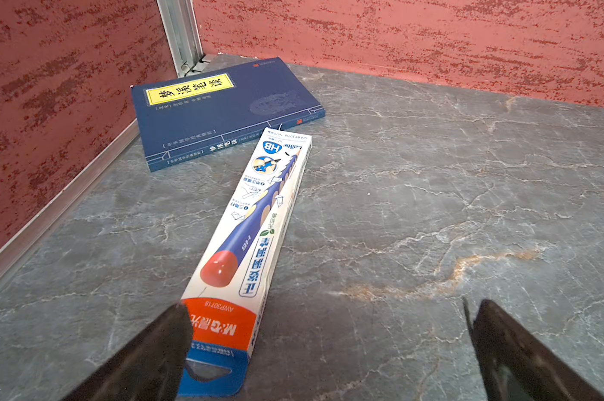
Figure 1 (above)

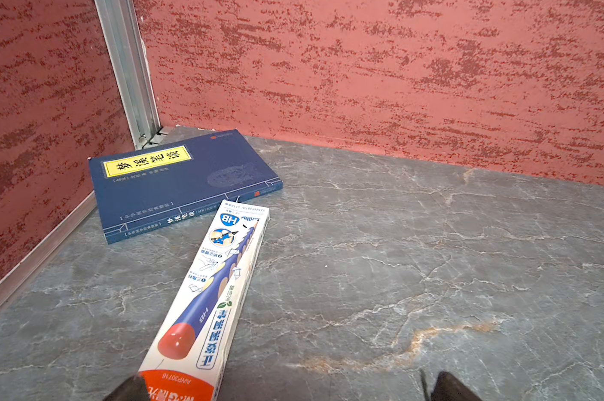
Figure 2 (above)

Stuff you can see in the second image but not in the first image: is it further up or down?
Up.
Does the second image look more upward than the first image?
Yes.
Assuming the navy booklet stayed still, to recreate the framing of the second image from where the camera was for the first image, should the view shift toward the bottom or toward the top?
Toward the top.
